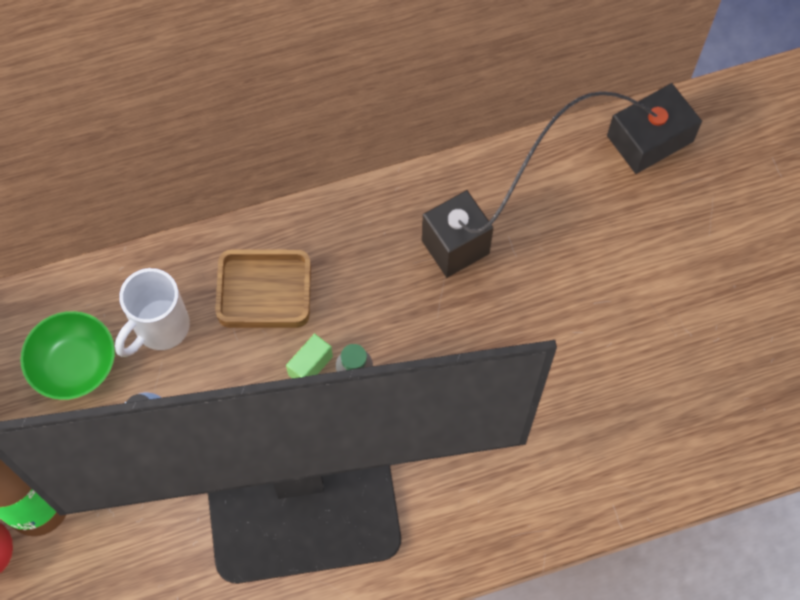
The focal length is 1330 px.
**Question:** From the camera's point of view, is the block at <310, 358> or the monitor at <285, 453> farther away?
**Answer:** The block.

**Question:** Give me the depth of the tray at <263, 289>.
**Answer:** ~169 centimeters.

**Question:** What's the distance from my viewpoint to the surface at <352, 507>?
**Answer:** ~158 centimeters.

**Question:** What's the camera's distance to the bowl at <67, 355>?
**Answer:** ~166 centimeters.

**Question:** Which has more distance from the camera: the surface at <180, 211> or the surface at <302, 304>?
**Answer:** The surface at <180, 211>.

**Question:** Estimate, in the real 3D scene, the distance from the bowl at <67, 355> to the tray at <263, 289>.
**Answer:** ~26 centimeters.

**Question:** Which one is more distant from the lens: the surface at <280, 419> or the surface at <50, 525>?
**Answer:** The surface at <50, 525>.

